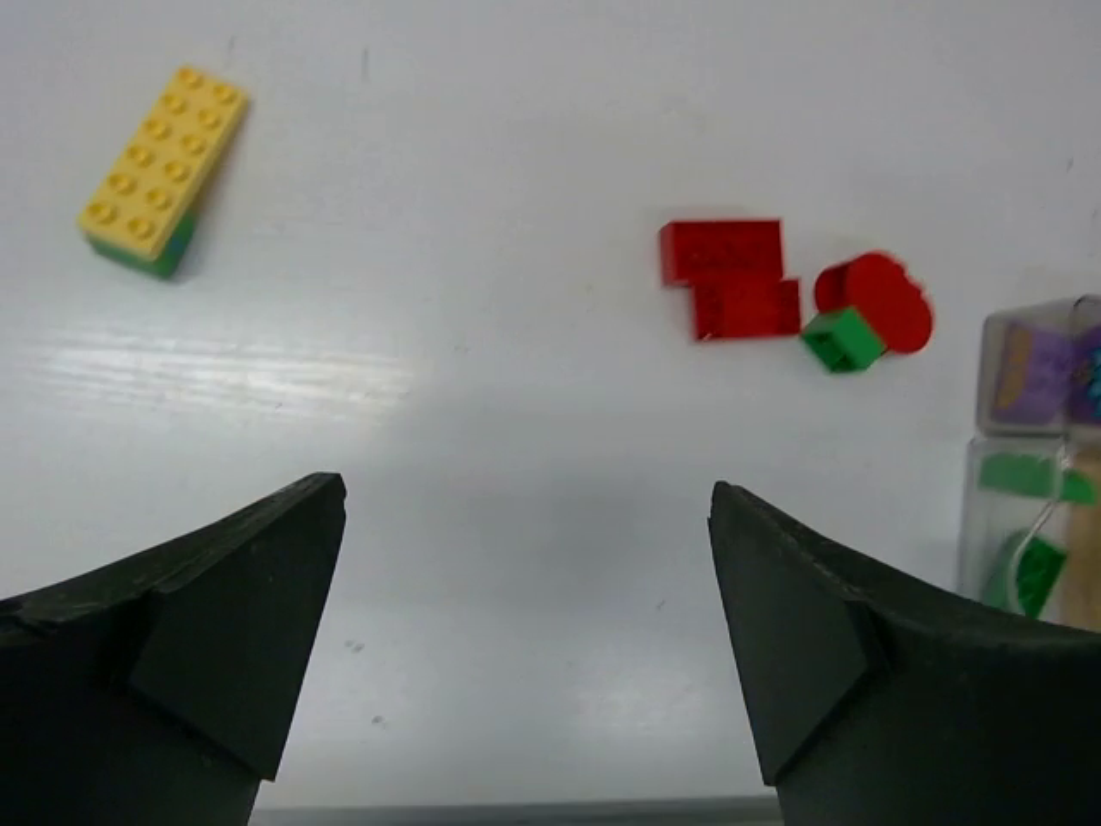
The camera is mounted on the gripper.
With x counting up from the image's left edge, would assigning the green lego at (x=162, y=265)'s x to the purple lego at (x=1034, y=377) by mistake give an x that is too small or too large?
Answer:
too small
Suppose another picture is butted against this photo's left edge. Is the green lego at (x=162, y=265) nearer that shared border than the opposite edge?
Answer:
yes
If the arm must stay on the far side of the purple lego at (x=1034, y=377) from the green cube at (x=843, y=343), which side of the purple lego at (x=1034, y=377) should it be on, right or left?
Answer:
right
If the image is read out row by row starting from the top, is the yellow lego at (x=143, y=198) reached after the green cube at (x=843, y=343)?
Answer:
no
